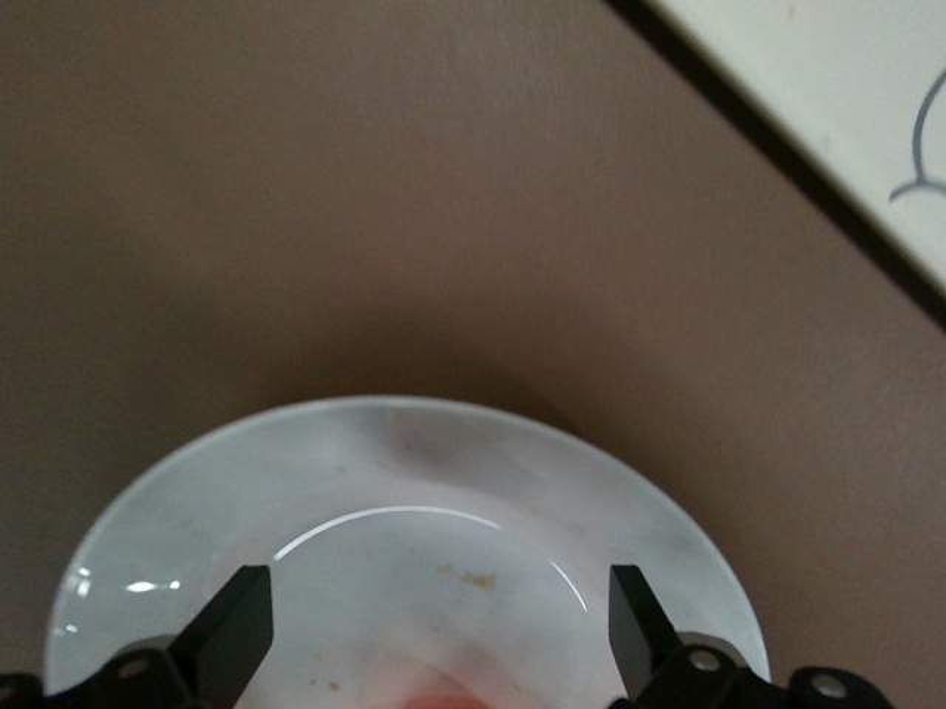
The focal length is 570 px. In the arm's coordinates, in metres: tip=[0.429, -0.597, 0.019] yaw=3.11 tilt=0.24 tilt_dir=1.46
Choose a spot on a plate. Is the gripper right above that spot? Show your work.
Plate: pixel (398, 471)
Where the gripper would land: (447, 527)
Error right in the image ≈ -0.014 m
Error up in the image ≈ 0.024 m
Image right, in the arm's axes = (cos(yaw), sin(yaw)) = (cos(3.11), sin(3.11)) = (-1.000, 0.032)
Image up, in the arm's axes = (-sin(yaw), cos(yaw)) = (-0.032, -1.000)
Move = error right × image right + error up × image up = -0.014 × (-1.000, 0.032) + 0.024 × (-0.032, -1.000) = (0.013, -0.024) m
New position = tip + move = (0.429, -0.597) + (0.013, -0.024) = (0.442, -0.621) m
Length of the move = √(0.013² + (-0.024)²) = 0.027 m
Lined up (within 0.02 m)? 0.027 ≥ 0.02, so no
